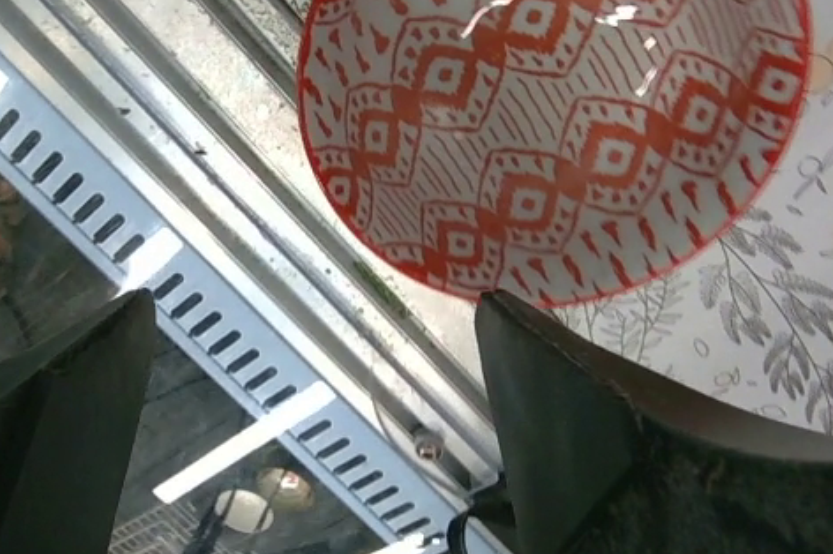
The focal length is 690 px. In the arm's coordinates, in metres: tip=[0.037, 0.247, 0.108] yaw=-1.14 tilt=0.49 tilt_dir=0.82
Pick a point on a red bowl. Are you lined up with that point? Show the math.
Red bowl: pixel (560, 60)
Spot straight below the gripper: (347, 224)
Error right in the image ≈ 0.055 m
Error up in the image ≈ 0.036 m
Image right, in the arm's axes = (cos(yaw), sin(yaw)) = (cos(-1.14), sin(-1.14)) = (0.418, -0.909)
Image up, in the arm's axes = (-sin(yaw), cos(yaw)) = (0.909, 0.418)
Move = error right · image right + error up · image up = 0.055 · (0.418, -0.909) + 0.036 · (0.909, 0.418) = (0.056, -0.035) m
New position = tip + move = (0.037, 0.247) + (0.056, -0.035) = (0.093, 0.212) m
Length of the move = √(0.056² + (-0.035)²) = 0.066 m
Lined up (within 0.02 m)? 0.066 ≥ 0.02, so no
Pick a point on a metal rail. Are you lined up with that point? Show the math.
Metal rail: pixel (101, 140)
Spot straight below the gripper: (347, 224)
Error right in the image ≈ -0.102 m
Error up in the image ≈ 0.000 m
Image right, in the arm's axes = (cos(yaw), sin(yaw)) = (cos(-1.14), sin(-1.14)) = (0.418, -0.909)
Image up, in the arm's axes = (-sin(yaw), cos(yaw)) = (0.909, 0.418)
Move = error right · image right + error up · image up = -0.102 · (0.418, -0.909) + 0.000 · (0.909, 0.418) = (-0.043, 0.093) m
New position = tip + move = (0.037, 0.247) + (-0.043, 0.093) = (-0.006, 0.340) m
Length of the move = √((-0.043)² + 0.093²) = 0.102 m
Lined up (within 0.02 m)? 0.102 ≥ 0.02, so no
